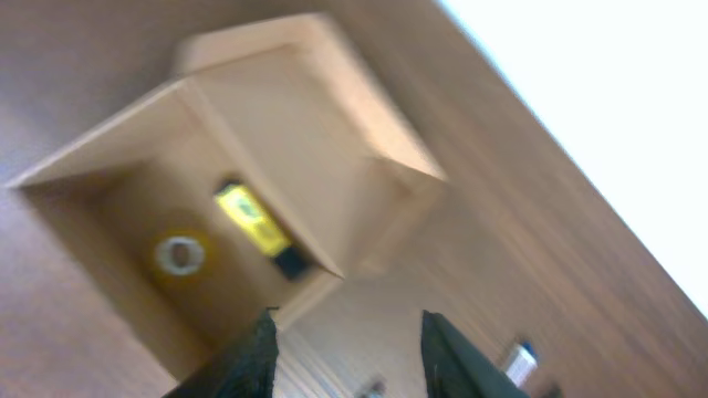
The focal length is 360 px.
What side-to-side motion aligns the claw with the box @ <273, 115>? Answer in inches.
Approximately 2.6 inches left.
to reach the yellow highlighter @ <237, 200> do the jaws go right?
No.
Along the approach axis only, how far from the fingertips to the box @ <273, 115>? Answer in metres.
Estimated 0.232 metres.
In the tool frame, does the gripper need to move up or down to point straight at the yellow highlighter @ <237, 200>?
Shift down.
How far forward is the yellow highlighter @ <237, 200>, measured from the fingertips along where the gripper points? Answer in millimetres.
242 millimetres ahead.
